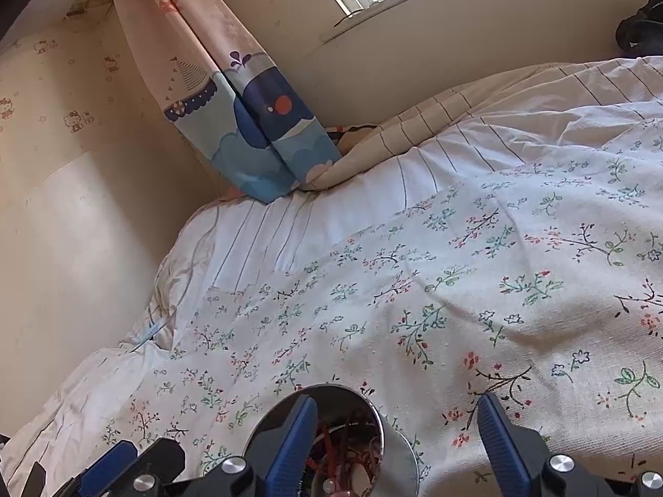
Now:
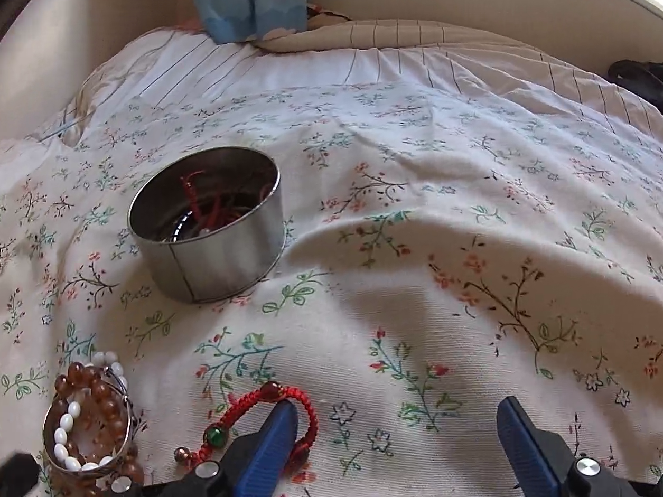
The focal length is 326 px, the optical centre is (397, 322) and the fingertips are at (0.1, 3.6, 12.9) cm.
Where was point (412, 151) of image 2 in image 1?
[520, 311]
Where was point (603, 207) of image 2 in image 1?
out of view
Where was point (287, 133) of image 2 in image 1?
[373, 318]
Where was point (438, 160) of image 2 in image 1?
[553, 317]
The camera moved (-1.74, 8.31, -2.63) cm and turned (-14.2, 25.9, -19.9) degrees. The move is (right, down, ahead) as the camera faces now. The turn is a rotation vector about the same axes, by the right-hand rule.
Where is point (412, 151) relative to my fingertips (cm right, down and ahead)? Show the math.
Match in image 1: (520, 311)
Lens distortion: too large to triangulate
Estimated depth ≈ 21.6 cm
Right of the camera ≈ 1.1 cm
Down from the camera ≈ -12.5 cm
From the fingertips = (right, down, depth) - fingertips = (1.1, -12.5, 21.6) - (0.1, 3.6, 12.9) = (1.0, -16.1, 8.7) cm
Is that point where the fingertips would close? no
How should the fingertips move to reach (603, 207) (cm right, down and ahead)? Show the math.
Match in image 1: out of view, so can't triangulate
Estimated depth ≈ 20.4 cm
Right of the camera ≈ 16.0 cm
Down from the camera ≈ -8.8 cm
From the fingertips = (right, down, depth) - fingertips = (16.0, -8.8, 20.4) - (0.1, 3.6, 12.9) = (15.9, -12.4, 7.5) cm
Is that point where the fingertips would close? no
